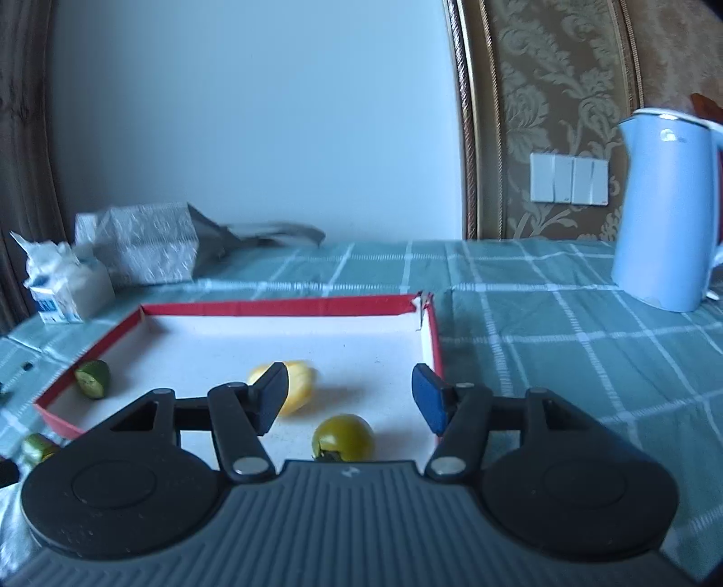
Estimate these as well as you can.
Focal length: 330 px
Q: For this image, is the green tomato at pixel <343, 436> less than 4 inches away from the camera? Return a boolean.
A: false
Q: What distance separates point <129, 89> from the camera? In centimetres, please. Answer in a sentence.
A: From the viewpoint of this photo, point <129, 89> is 65.6 centimetres away.
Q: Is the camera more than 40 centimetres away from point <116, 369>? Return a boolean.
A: false
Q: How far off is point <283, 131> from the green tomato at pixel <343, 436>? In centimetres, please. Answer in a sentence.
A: A straight line from the green tomato at pixel <343, 436> to point <283, 131> would be 65.8 centimetres long.
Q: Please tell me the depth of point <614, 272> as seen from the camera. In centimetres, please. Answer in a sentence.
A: From where the picture was taken, point <614, 272> is about 34.4 centimetres away.
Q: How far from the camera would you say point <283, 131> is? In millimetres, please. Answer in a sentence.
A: From the viewpoint of this photo, point <283, 131> is 658 millimetres away.
